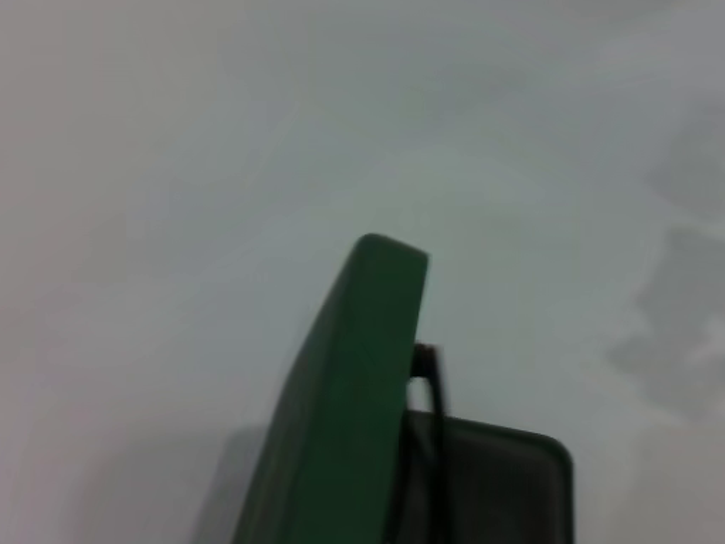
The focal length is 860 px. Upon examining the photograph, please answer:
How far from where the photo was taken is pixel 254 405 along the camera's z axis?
23.9 cm

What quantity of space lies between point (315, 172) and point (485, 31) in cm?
14.0

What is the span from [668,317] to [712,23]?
224 mm

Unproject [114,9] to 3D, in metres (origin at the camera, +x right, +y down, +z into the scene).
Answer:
(-0.110, -0.117, 0.390)

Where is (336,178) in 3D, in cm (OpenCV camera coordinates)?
(-0.9, -3.4, 31.6)

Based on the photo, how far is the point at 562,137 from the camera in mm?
348

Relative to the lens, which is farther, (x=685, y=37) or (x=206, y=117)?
(x=685, y=37)

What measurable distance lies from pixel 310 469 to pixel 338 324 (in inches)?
1.33

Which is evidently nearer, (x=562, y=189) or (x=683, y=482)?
(x=683, y=482)

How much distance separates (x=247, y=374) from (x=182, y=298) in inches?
1.42

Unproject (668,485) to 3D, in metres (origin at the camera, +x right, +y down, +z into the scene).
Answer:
(0.082, 0.057, 0.231)

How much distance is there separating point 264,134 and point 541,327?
13.2cm

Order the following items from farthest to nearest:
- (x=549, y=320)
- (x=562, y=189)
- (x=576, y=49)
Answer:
(x=576, y=49) > (x=562, y=189) > (x=549, y=320)

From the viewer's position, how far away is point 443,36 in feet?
1.315

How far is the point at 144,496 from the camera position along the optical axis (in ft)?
0.711

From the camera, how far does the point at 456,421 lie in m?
0.231

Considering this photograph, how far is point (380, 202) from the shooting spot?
1.009 ft

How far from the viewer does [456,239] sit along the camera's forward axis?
0.973 feet

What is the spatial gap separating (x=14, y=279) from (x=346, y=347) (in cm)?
14.5

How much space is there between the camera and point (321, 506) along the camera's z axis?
0.451 ft

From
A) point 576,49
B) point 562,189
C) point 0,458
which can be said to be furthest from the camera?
point 576,49

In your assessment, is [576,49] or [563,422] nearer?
[563,422]

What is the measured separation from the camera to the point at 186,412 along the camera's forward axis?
236 millimetres
